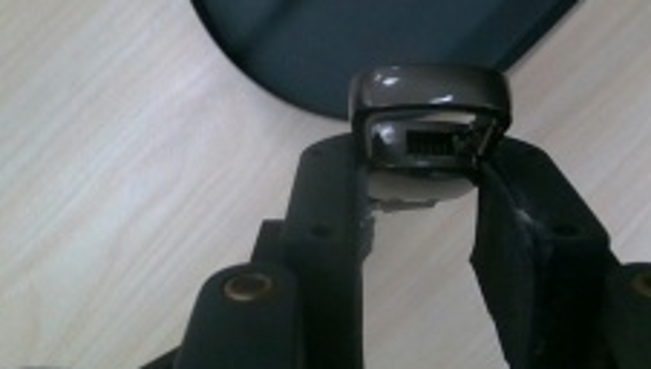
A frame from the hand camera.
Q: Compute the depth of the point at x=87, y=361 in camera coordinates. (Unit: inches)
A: About 11.2 in
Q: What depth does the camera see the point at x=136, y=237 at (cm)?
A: About 27.5 cm
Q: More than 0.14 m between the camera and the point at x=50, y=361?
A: Yes
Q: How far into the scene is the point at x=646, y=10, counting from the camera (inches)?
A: About 10.2 in
